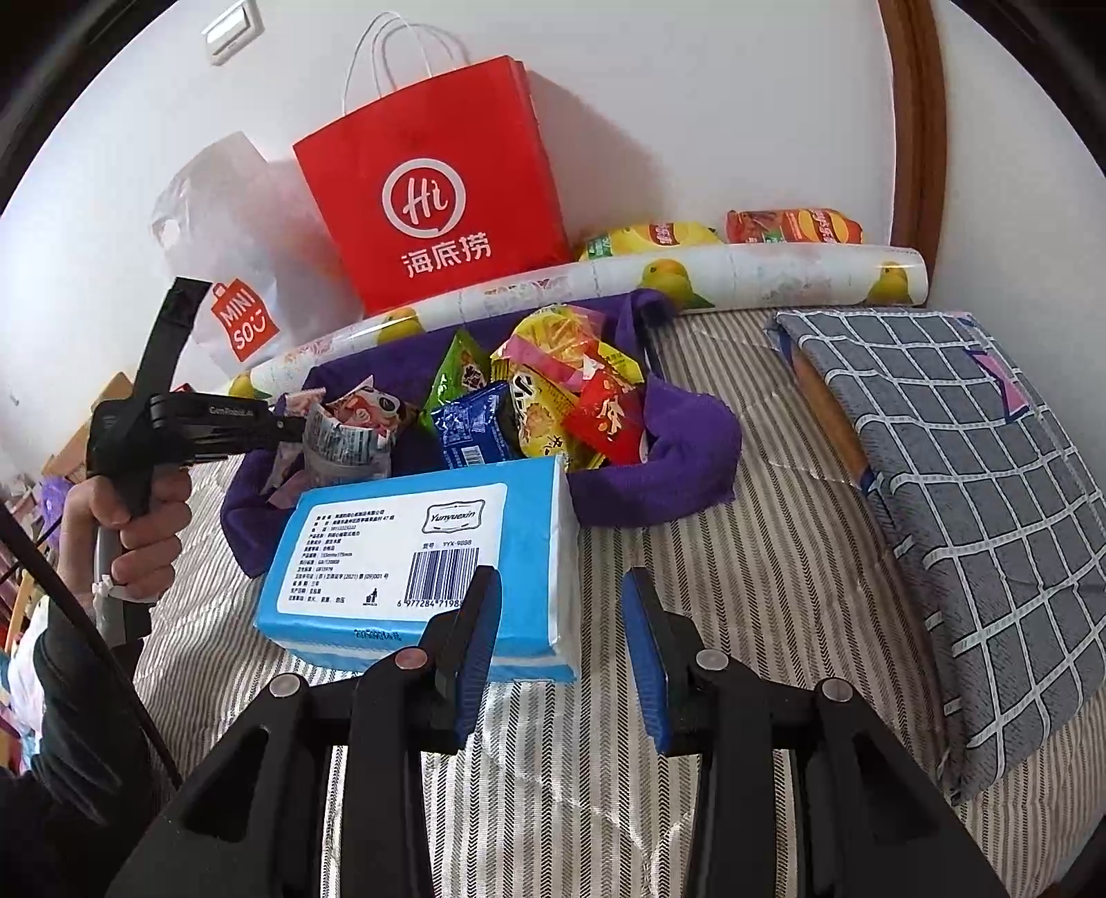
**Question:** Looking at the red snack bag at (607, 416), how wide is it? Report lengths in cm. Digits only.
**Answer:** 4.3

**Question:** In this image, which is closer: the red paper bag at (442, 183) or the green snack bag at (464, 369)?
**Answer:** green snack bag

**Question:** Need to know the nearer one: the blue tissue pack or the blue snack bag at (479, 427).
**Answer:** blue tissue pack

